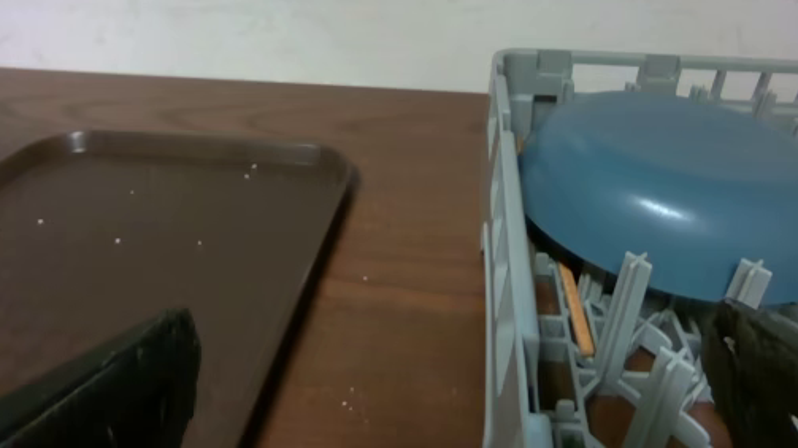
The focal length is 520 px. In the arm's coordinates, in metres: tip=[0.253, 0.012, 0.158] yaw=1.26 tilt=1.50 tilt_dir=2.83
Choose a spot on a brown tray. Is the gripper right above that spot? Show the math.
Brown tray: at (141, 223)
Where the gripper would land: below the picture
Error right in the picture ≈ -0.227 m
Error up in the picture ≈ 0.248 m
Picture right, in the arm's axes = (cos(yaw), sin(yaw)) = (cos(1.26), sin(1.26)) = (0.306, 0.952)
Picture up, in the arm's axes = (-sin(yaw), cos(yaw)) = (-0.952, 0.306)
Move = error right × picture right + error up × picture up = -0.227 × (0.306, 0.952) + 0.248 × (-0.952, 0.306) = (-0.306, -0.140) m
Goal = tip + move = (0.253, 0.012) + (-0.306, -0.140) = (-0.053, -0.128) m
Distance to move = √((-0.306)² + (-0.140)²) = 0.337 m
Lined up (within 0.02 m)? 0.337 ≥ 0.02, so no
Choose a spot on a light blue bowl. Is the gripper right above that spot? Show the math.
Light blue bowl: at (663, 177)
Where the gripper would land: below the picture
Error right in the picture ≈ 0.115 m
Error up in the picture ≈ 0.164 m
Picture right, in the arm's axes = (cos(yaw), sin(yaw)) = (cos(1.26), sin(1.26)) = (0.306, 0.952)
Picture up, in the arm's axes = (-sin(yaw), cos(yaw)) = (-0.952, 0.306)
Move = error right × picture right + error up × picture up = 0.115 × (0.306, 0.952) + 0.164 × (-0.952, 0.306) = (-0.121, 0.160) m
Goal = tip + move = (0.253, 0.012) + (-0.121, 0.160) = (0.132, 0.172) m
Distance to move = √((-0.121)² + 0.160²) = 0.201 m
Lined up (within 0.02 m)? 0.201 ≥ 0.02, so no
